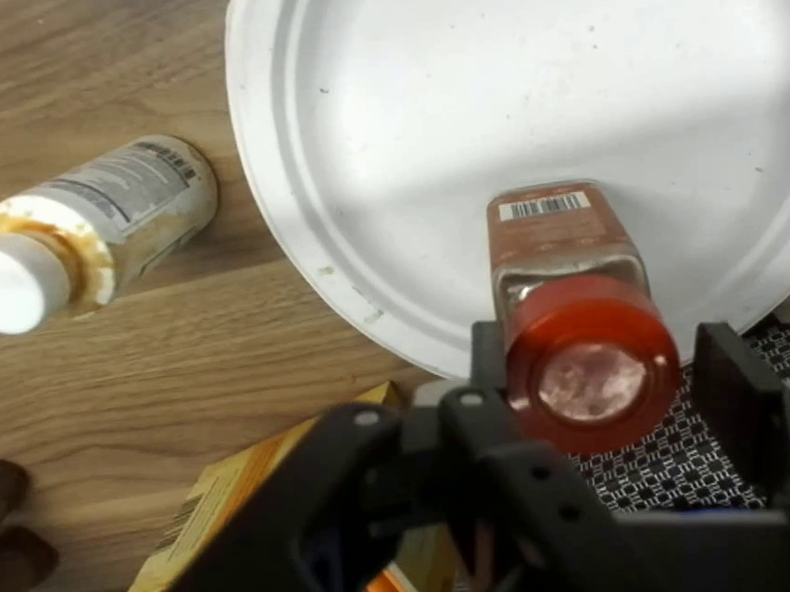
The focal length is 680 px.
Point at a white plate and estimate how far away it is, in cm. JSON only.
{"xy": [465, 66], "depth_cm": 24.1}
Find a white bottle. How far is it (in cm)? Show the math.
Position in the image: (79, 235)
Edge pixels: (57, 177), (113, 299)
Span in the image = sqrt((113 - 57)^2 + (299 - 177)^2) = 134 px
Real span: about 4.1 cm
Depth = focal length * real span / span in the image = 680 * 4.1 / 134 = 20.8 cm
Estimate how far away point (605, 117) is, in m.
0.24
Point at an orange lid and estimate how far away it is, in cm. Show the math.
Position in the image: (593, 374)
Edge pixels: (594, 275), (594, 453)
Span in the image = 453 - 275 = 178 px
Real span: about 4.1 cm
Depth = focal length * real span / span in the image = 680 * 4.1 / 178 = 15.7 cm
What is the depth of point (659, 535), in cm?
9.3
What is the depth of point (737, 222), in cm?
25.0
